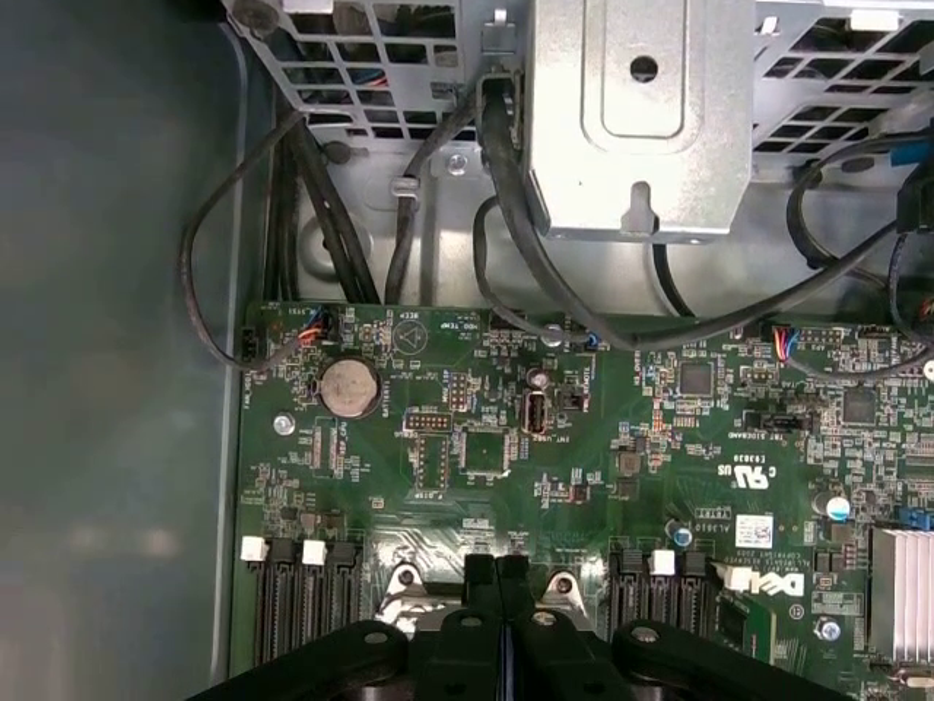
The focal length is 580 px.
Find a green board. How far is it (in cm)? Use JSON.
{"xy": [711, 438], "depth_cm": 20.4}
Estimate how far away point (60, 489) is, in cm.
12.1
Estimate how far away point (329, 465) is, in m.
0.21
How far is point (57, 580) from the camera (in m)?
0.12
